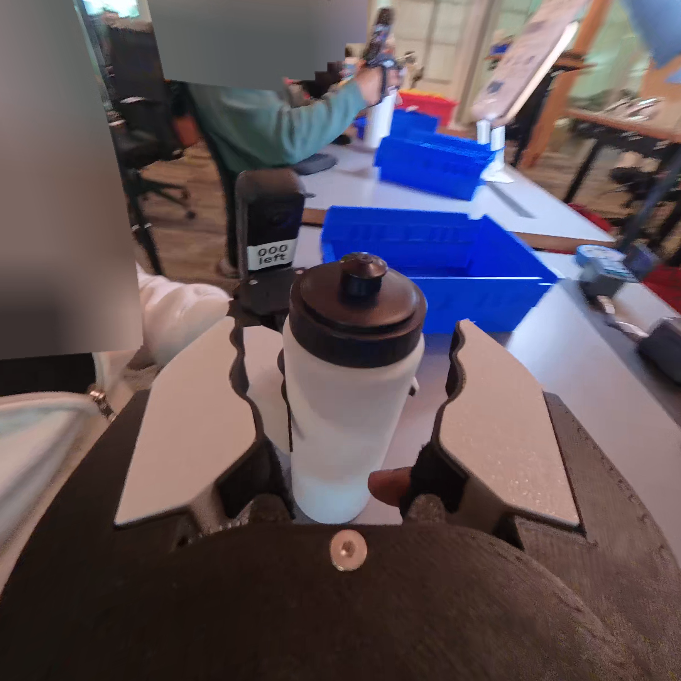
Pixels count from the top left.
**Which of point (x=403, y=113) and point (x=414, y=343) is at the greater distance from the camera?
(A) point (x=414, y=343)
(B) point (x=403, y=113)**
(B) point (x=403, y=113)

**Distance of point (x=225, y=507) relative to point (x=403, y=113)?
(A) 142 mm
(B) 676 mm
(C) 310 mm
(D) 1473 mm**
(D) 1473 mm

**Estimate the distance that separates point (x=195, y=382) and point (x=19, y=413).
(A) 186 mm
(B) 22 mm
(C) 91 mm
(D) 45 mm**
(A) 186 mm

